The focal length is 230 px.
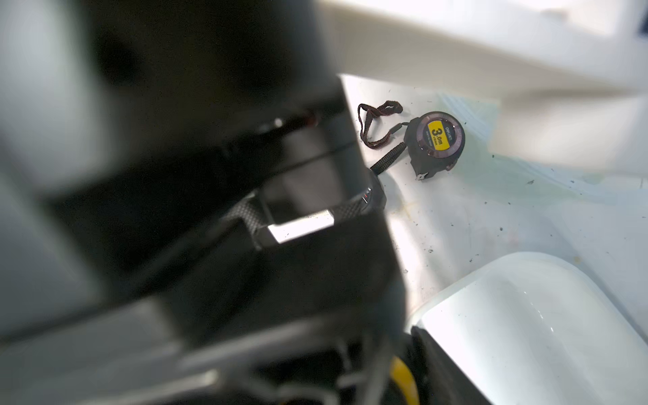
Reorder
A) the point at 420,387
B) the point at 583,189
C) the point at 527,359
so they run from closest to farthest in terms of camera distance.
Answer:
the point at 420,387 < the point at 527,359 < the point at 583,189

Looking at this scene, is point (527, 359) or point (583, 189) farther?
point (583, 189)

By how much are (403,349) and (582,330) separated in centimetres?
25.2

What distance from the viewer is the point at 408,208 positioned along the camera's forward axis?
0.270 m

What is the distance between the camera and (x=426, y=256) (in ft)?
0.838

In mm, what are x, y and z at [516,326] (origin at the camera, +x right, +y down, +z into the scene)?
(191, 111, 227)

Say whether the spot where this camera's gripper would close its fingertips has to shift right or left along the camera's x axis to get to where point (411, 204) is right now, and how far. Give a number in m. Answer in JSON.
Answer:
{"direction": "right", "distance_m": 0.102}

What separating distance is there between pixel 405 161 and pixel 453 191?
6.3cm

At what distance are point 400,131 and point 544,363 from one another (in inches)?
10.57

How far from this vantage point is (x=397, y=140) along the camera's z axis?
0.291 meters

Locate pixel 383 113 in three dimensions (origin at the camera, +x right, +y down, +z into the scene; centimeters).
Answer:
(7.8, -11.6, 30.1)

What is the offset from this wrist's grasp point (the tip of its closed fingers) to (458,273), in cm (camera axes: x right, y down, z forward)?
(14.5, 1.6, 15.2)

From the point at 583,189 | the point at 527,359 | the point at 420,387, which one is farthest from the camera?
the point at 583,189

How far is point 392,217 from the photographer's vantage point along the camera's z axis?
270 millimetres

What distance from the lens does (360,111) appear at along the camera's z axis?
30.7cm

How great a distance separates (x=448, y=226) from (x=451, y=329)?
10.1cm

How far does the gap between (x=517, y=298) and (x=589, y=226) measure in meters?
0.107

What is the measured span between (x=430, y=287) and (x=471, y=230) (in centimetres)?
7.6

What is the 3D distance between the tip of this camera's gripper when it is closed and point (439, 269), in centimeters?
20.1

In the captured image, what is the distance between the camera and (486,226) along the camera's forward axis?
0.253 meters

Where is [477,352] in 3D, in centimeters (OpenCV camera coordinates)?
(15.3, 13.5, 22.7)

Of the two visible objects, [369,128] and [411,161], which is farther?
[369,128]

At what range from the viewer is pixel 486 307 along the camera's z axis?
233 mm

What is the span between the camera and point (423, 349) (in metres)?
0.080

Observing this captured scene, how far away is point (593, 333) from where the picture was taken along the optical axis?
0.666 feet

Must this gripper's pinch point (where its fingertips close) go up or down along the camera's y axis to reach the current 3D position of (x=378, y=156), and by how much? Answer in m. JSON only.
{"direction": "up", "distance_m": 0.111}

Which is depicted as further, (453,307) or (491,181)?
(491,181)
